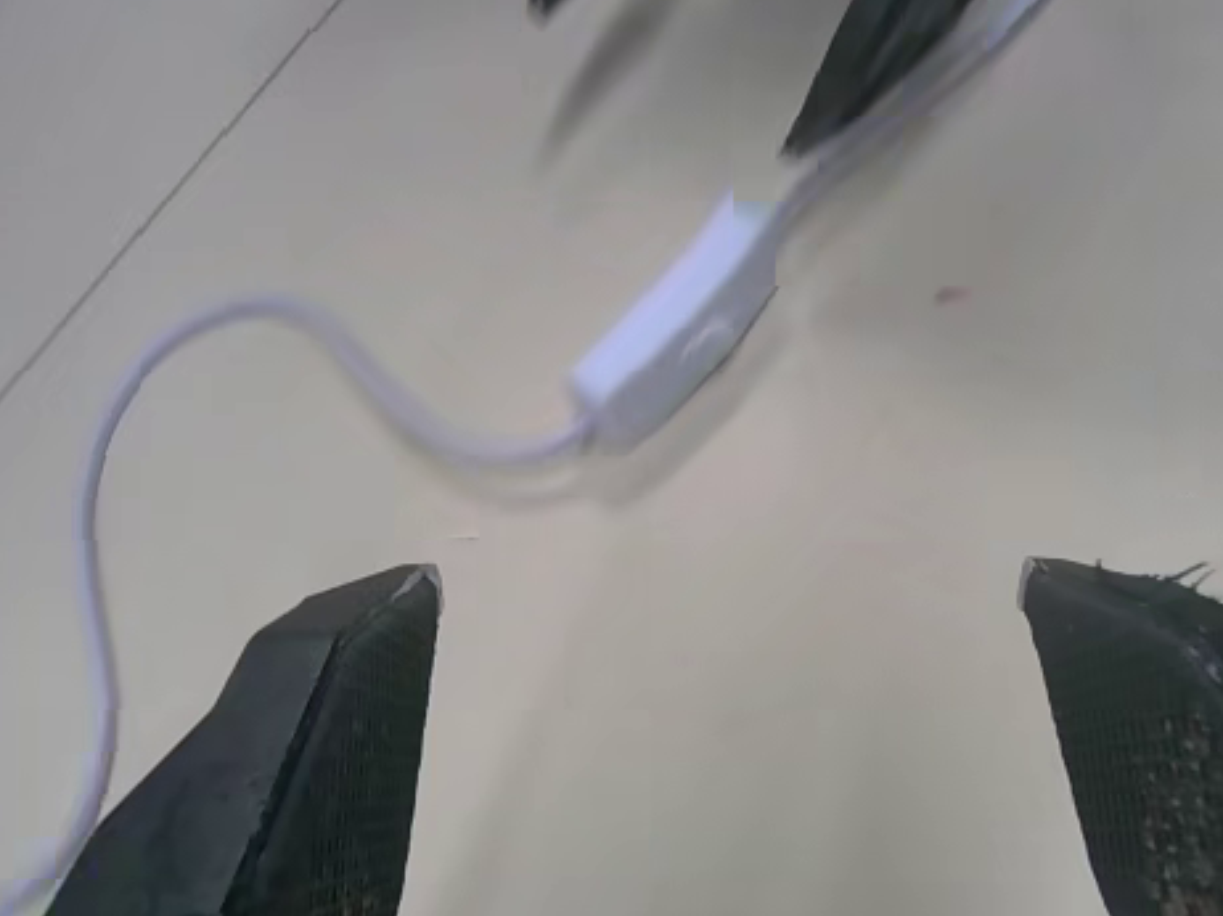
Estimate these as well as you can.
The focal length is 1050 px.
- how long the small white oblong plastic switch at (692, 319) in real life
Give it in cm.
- I'd put the small white oblong plastic switch at (692, 319) at 6.1 cm.
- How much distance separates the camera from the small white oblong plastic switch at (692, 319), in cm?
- That's 22.5 cm.
